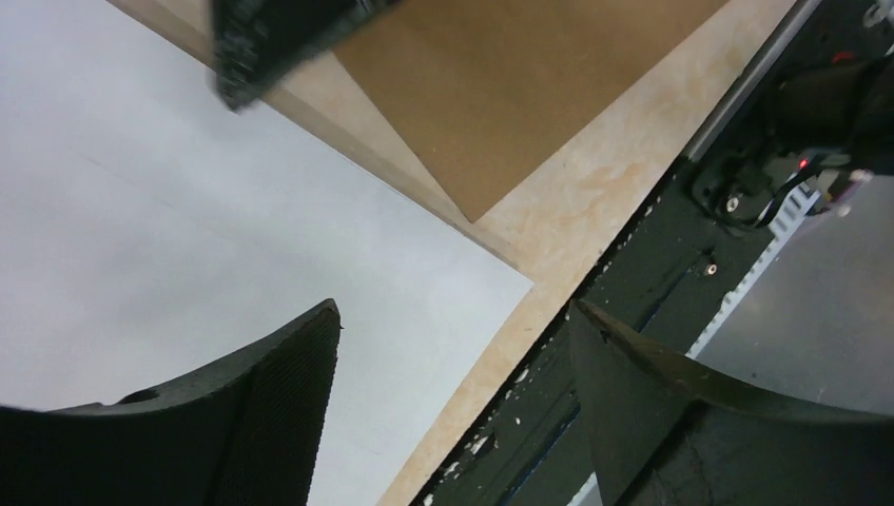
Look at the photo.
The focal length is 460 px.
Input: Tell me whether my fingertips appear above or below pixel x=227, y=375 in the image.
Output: above
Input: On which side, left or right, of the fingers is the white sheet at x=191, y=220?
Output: left
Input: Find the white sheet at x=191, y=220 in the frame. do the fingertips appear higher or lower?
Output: lower
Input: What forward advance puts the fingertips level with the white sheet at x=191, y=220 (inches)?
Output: 4.1in
